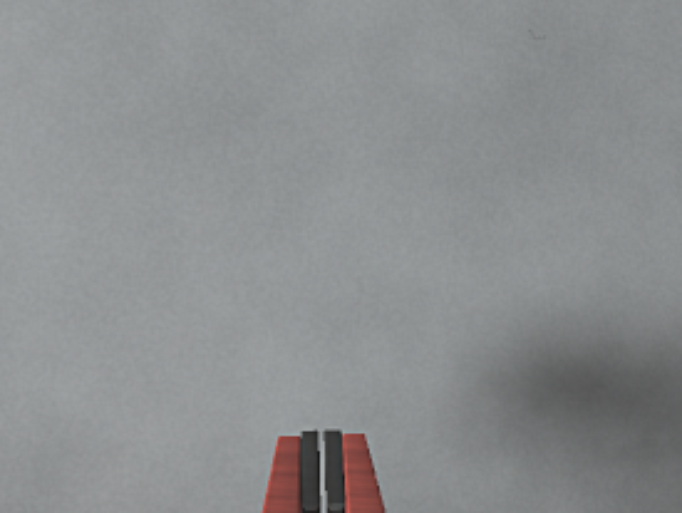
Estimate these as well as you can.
Find the depth of pixel <112, 318>. No need to be exact.
6 in.
How far does pixel <412, 467> lie from the point of view of this shot? No need to be exact.
6 in.
How far is pixel <21, 48> from pixel <412, 467>? No need to be exact.
4 in.
Range to pixel <363, 429>? No need to be exact.
6 in.
I want to know how far pixel <244, 425> is from the camera. No need to be exact.
6 in.
distance camera pixel <259, 87>
No need to be exact.
6 in.
